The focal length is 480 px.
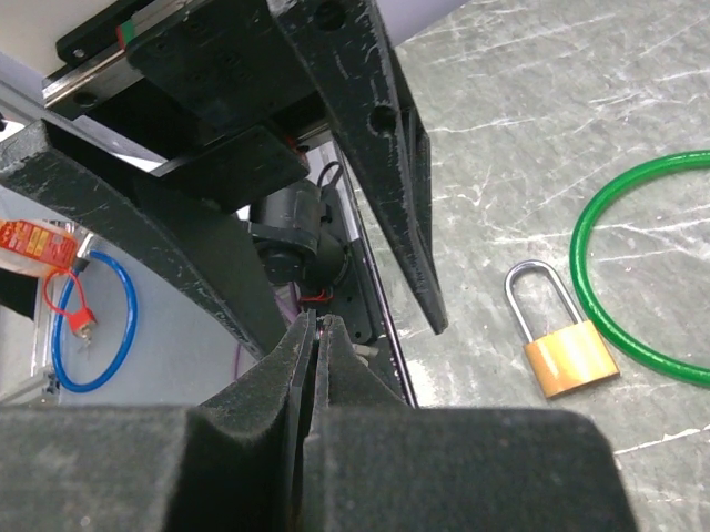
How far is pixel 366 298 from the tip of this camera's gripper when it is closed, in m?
0.345

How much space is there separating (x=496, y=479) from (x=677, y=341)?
406 millimetres

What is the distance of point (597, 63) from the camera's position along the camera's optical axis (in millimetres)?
471

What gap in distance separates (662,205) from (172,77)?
40.7 cm

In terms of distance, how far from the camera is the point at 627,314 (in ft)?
1.259

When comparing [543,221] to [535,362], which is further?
[543,221]

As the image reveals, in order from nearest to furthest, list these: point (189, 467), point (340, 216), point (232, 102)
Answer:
point (189, 467) < point (232, 102) < point (340, 216)

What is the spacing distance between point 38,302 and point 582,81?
84.4 centimetres

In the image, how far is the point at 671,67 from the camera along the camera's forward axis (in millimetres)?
437

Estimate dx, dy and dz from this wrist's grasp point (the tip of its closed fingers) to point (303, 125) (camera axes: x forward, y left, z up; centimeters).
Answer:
(3.3, 0.9, 7.1)

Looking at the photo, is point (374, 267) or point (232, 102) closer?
point (232, 102)

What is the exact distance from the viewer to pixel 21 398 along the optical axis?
0.677 metres

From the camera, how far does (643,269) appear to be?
39.0 centimetres

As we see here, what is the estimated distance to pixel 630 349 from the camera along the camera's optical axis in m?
0.368

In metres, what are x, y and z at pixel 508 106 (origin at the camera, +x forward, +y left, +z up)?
(0.501, -0.158, 0.165)

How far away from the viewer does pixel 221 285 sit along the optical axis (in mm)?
164

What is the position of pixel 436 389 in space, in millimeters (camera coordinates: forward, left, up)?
(433, -72, -110)

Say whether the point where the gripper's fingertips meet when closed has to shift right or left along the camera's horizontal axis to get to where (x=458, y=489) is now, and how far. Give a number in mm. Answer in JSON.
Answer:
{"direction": "right", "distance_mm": 17}

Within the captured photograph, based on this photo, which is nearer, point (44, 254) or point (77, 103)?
point (77, 103)

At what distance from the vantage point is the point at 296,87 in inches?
5.70

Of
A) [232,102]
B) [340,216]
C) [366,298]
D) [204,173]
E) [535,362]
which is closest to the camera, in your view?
[232,102]

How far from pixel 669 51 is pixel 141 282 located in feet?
2.197

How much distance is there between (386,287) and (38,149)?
395mm

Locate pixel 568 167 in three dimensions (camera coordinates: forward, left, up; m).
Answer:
(0.448, -0.196, 0.091)

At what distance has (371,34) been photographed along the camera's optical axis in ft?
0.370

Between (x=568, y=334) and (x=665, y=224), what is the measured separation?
121mm

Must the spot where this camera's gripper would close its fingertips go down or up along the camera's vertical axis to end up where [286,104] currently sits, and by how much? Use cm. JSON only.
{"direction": "up", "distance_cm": 6.9}
